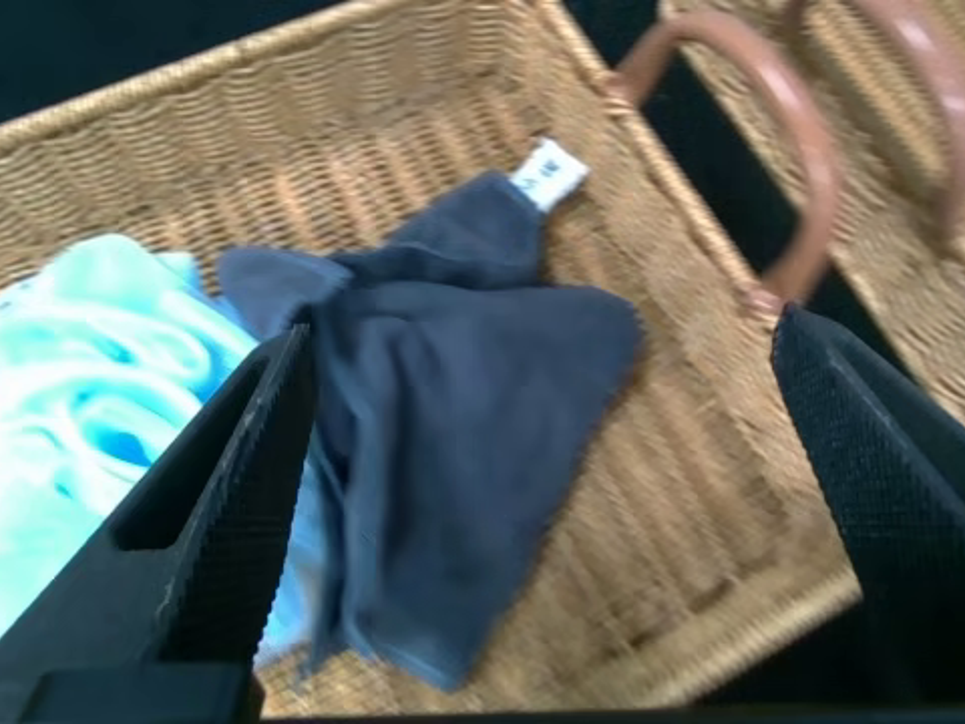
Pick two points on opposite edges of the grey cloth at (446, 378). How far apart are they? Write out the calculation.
True size ≈ 16.9 cm
Edges: (410, 221), (502, 613)
Apparent size = √((502 - 410)² + (613 - 221)²) = 403 px
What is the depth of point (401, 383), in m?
0.227
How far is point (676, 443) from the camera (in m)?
0.287
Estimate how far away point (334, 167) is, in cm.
33.0
